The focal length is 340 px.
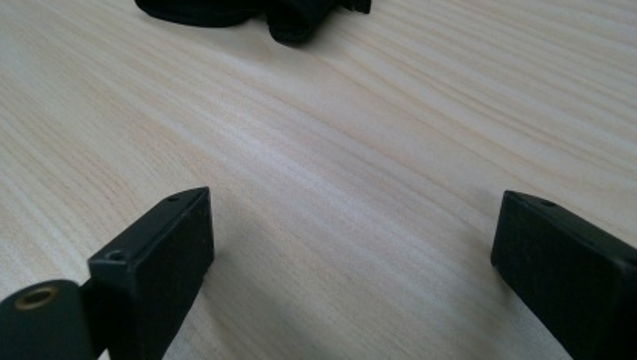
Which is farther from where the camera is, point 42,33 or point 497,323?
point 42,33

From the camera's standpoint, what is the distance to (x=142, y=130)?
4.92 inches

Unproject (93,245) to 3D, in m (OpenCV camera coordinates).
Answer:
(-0.071, 0.021, 0.104)

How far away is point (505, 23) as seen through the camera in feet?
0.504

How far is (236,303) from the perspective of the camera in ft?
0.316

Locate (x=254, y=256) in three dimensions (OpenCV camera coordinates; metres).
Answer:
(-0.020, 0.023, 0.103)

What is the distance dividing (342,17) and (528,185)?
4.21 inches

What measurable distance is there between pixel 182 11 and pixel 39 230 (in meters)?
0.105

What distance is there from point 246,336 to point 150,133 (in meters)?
0.081

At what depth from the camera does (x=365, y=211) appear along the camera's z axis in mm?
110

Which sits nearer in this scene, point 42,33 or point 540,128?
point 540,128

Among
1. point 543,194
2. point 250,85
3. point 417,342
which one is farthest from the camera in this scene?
point 250,85

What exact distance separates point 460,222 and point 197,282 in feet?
0.265

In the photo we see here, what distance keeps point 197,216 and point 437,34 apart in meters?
0.133

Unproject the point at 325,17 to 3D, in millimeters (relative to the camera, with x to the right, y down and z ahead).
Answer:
(3, -76, 155)

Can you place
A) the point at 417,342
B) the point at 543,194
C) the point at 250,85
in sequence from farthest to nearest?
1. the point at 250,85
2. the point at 543,194
3. the point at 417,342

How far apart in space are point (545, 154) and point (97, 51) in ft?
0.609

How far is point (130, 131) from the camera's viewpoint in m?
0.125

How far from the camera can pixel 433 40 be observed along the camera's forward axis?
148 millimetres

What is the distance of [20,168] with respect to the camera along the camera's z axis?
0.117 meters

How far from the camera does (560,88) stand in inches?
5.30

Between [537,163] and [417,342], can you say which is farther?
[537,163]

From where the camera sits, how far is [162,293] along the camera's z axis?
61mm
